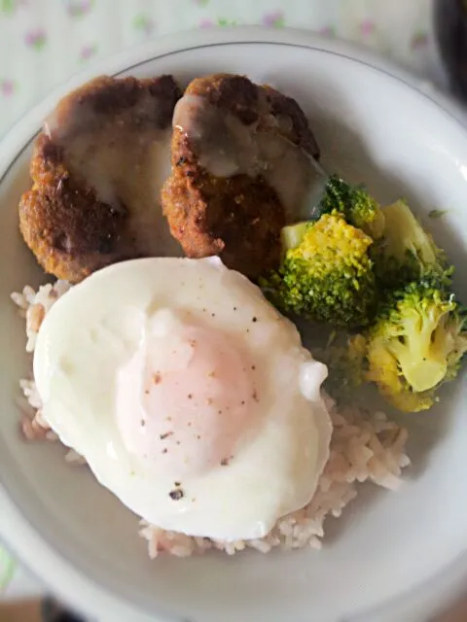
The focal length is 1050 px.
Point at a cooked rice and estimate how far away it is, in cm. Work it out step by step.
Pixel: (295, 529)
Endpoints: (20, 383), (394, 488)
Size in the image = √((394 - 20)² + (488 - 383)²) = 388 px
Actual size ≈ 13.4 cm
Depth = focal length × actual size / size in the image = 1050 × 13.4 / 388 = 36.3 cm
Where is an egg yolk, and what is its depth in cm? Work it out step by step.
Pixel: (186, 397)
Endpoints: (166, 471), (203, 328)
Size in the image = √((203 - 166)² + (471 - 328)²) = 148 px
Actual size ≈ 4.5 cm
Depth = focal length × actual size / size in the image = 1050 × 4.5 / 148 = 31.9 cm
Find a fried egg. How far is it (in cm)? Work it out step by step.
Pixel: (186, 395)
Endpoints: (63, 295), (308, 500)
Size in the image = √((308 - 63)² + (500 - 295)²) = 319 px
Actual size ≈ 9.9 cm
Depth = focal length × actual size / size in the image = 1050 × 9.9 / 319 = 32.6 cm
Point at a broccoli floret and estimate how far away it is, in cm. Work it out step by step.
Pixel: (326, 275)
Endpoints: (301, 315), (355, 227)
Size in the image = √((355 - 301)² + (315 - 227)²) = 103 px
Actual size ≈ 3.4 cm
Depth = focal length × actual size / size in the image = 1050 × 3.4 / 103 = 34.7 cm
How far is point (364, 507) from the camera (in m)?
0.363
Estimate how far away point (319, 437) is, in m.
0.335
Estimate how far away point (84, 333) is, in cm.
33.2
